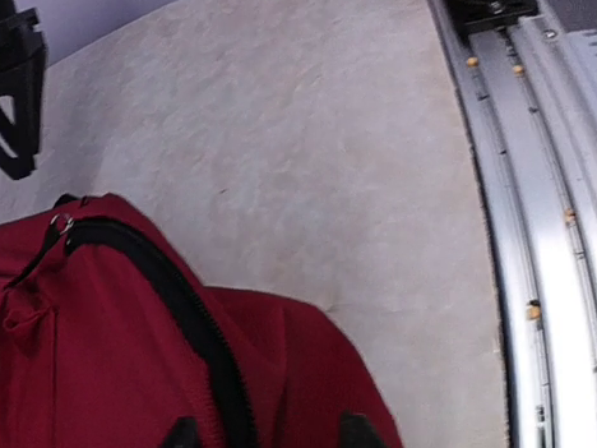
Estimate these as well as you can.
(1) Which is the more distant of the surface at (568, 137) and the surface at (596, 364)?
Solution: surface at (568, 137)
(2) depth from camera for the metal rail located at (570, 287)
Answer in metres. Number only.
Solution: 0.194
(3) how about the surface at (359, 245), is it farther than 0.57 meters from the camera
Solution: no
